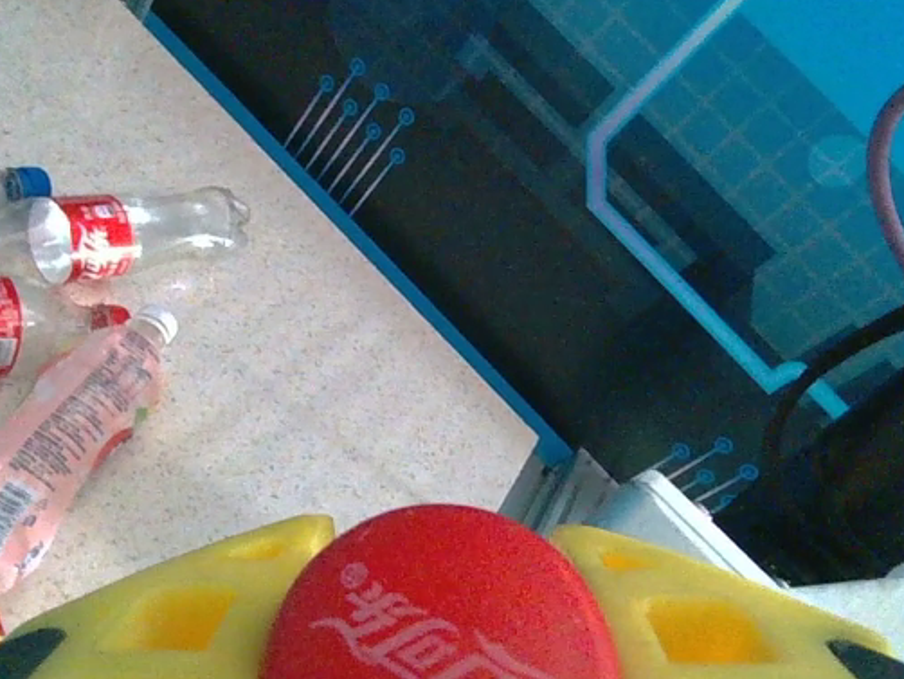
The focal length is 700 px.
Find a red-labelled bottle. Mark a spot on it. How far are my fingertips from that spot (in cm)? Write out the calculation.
Where the fingertips would meet: pixel (439, 561), depth ~ 9.3 cm
Red-labelled bottle: pixel (63, 240), depth ~ 47.4 cm
Ahead = object depth - fingertip depth = 47.4 - 9.3 = 38.1 cm
Right of the fingertips ~ -25.0 cm
Down from the fingertips ~ -7.7 cm
Straight-line distance = sqrt(ahead**2 + right**2 + down**2) = sqrt(38.1**2 + (-25.0)**2 + (-7.7)**2) = 46.2 cm
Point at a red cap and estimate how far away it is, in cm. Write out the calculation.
Position in the image: (440, 620)
Edges: (276, 621), (604, 621)
Span in the image = 604 - 276 = 328 px
Real span ~ 2.9 cm
Depth = focal length * real span / span in the image = 700 * 2.9 / 328 = 6.2 cm
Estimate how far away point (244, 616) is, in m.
0.066
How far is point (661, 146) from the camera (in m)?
0.622
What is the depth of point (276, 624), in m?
0.062
